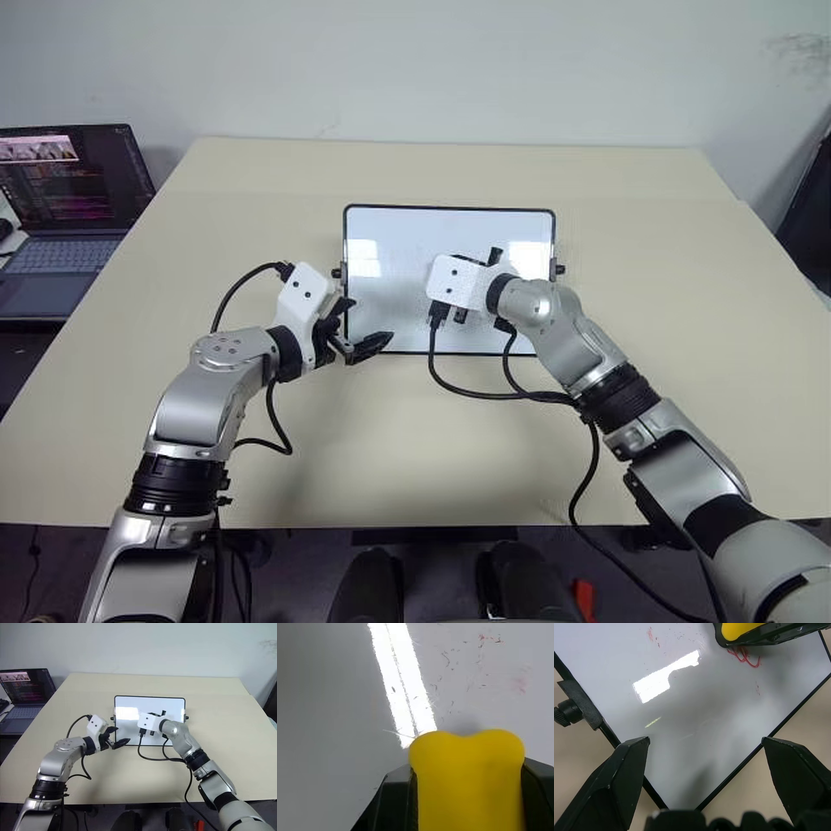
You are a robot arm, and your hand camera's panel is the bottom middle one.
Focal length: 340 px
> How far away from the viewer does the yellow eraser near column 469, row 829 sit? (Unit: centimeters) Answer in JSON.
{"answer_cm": 8.0}
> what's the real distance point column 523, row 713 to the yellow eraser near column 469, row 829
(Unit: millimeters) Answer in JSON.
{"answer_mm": 55}
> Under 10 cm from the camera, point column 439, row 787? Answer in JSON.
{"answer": true}
